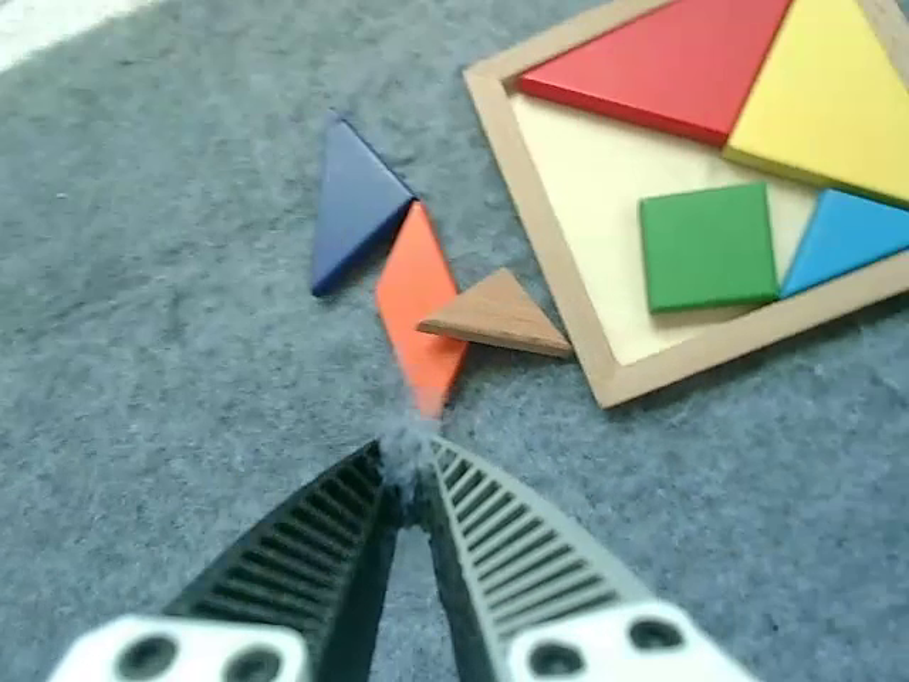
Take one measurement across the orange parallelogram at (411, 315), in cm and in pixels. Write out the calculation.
Real span ≈ 2.3 cm
Edges: (386, 325), (453, 299)
Span in pixels = sqrt((453 - 386)^2 + (325 - 299)^2) = 72 px
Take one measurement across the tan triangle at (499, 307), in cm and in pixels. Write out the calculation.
Real span ≈ 2.4 cm
Edges: (493, 346), (506, 270)
Span in pixels = sqrt((506 - 493)^2 + (346 - 270)^2) = 77 px
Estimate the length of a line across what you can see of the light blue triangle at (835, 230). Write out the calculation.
Real span ≈ 2.2 cm
Edges: (821, 195), (851, 270)
Span in pixels = sqrt((851 - 821)^2 + (270 - 195)^2) = 81 px
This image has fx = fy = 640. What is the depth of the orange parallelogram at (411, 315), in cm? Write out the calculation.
Depth = focal length * real span / span in pixels = 640 * 2.3 / 72 = 20.4 cm
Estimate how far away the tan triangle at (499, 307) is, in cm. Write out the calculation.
Depth = focal length * real span / span in pixels = 640 * 2.4 / 77 = 19.9 cm
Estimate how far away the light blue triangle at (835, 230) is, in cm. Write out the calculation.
Depth = focal length * real span / span in pixels = 640 * 2.2 / 81 = 17.4 cm
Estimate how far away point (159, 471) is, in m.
0.223
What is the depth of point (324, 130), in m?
0.224
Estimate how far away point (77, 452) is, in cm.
23.2
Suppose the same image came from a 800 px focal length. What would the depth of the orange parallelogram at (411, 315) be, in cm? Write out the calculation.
Depth = focal length * real span / span in pixels = 800 * 2.3 / 72 = 25.6 cm
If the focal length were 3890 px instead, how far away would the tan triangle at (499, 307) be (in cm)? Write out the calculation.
Depth = focal length * real span / span in pixels = 3890 * 2.4 / 77 = 121.2 cm
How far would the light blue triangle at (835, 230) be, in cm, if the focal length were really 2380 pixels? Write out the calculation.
Depth = focal length * real span / span in pixels = 2380 * 2.2 / 81 = 64.6 cm
